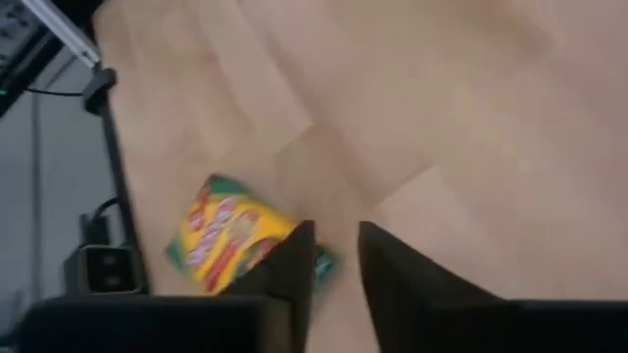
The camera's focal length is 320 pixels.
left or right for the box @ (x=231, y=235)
left

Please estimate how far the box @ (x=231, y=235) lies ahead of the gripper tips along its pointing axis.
9.0 centimeters

